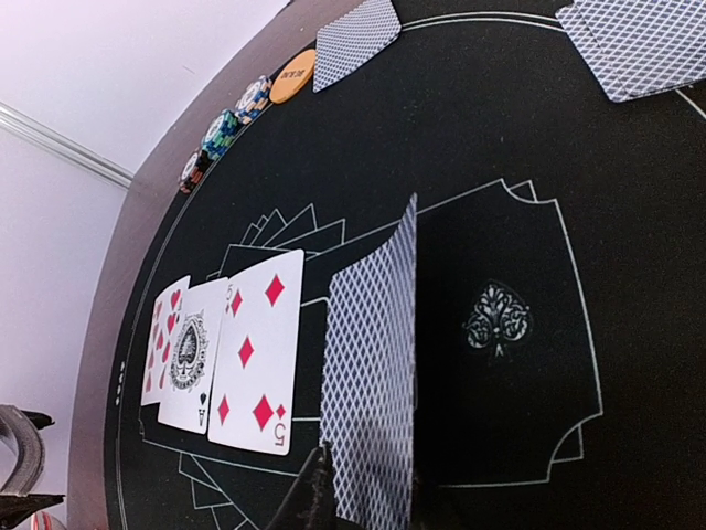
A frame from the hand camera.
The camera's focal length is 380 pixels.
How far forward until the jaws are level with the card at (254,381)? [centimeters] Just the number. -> 5.2
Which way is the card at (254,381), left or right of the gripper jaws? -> left
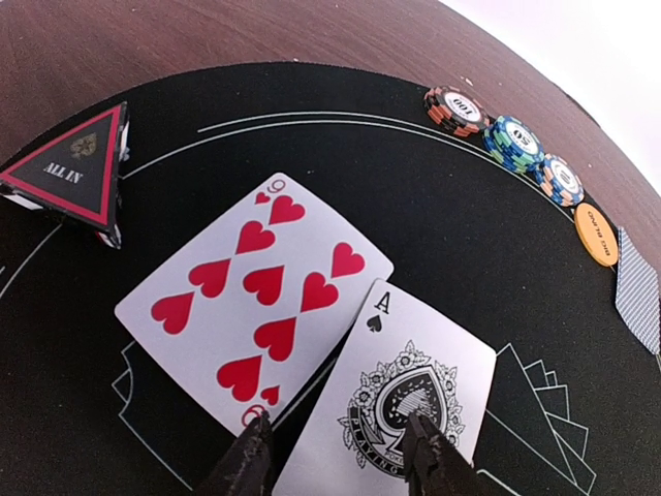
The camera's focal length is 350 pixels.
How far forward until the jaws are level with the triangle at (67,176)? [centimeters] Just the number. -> 4.0
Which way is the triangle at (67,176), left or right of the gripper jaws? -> left
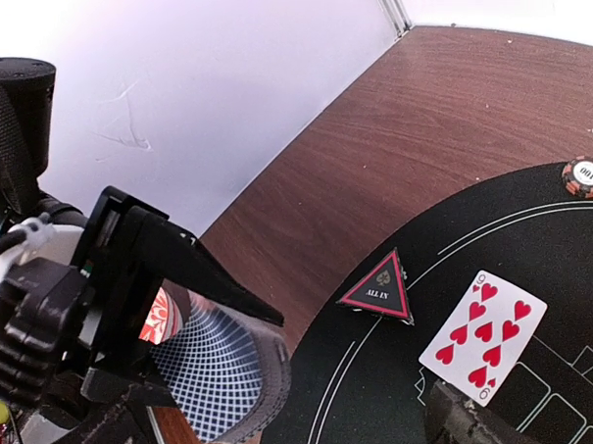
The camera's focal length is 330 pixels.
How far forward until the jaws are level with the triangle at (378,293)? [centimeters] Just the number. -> 15.2
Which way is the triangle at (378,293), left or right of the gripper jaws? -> right
